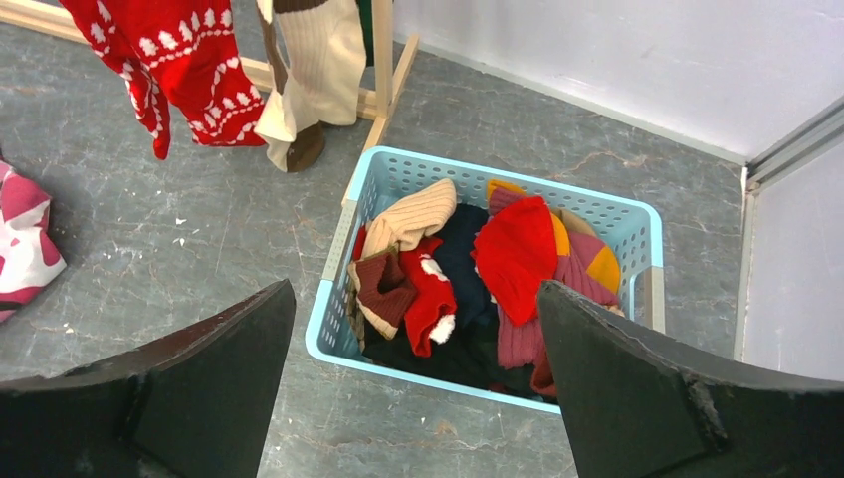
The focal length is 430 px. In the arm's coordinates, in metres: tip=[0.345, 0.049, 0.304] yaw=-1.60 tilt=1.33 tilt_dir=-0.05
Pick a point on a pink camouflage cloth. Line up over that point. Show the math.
Pink camouflage cloth: pixel (33, 264)
Spot straight below the gripper: (397, 375)
Error right in the image ≈ -0.343 m
Error up in the image ≈ 0.101 m
Image right, in the arm's axes = (cos(yaw), sin(yaw)) = (cos(-1.60), sin(-1.60)) = (-0.029, -1.000)
Image up, in the arm's axes = (-sin(yaw), cos(yaw)) = (1.000, -0.029)
Move = error right × image right + error up × image up = -0.343 × (-0.029, -1.000) + 0.101 × (1.000, -0.029) = (0.111, 0.340) m
Goal = tip + move = (0.345, 0.049) + (0.111, 0.340) = (0.456, 0.389) m
Length of the move = √(0.111² + 0.340²) = 0.358 m
Already lined up (within 0.02 m)? 0.358 ≥ 0.02, so no
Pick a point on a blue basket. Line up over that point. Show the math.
Blue basket: pixel (394, 171)
Spot straight below the gripper: (397, 375)
Error right in the image ≈ -0.008 m
Error up in the image ≈ 0.207 m
Image right, in the arm's axes = (cos(yaw), sin(yaw)) = (cos(-1.60), sin(-1.60)) = (-0.029, -1.000)
Image up, in the arm's axes = (-sin(yaw), cos(yaw)) = (1.000, -0.029)
Move = error right × image right + error up × image up = -0.008 × (-0.029, -1.000) + 0.207 × (1.000, -0.029) = (0.207, 0.002) m
Goal = tip + move = (0.345, 0.049) + (0.207, 0.002) = (0.552, 0.051) m
Length of the move = √(0.207² + 0.002²) = 0.207 m
Already lined up (within 0.02 m)? 0.207 ≥ 0.02, so no
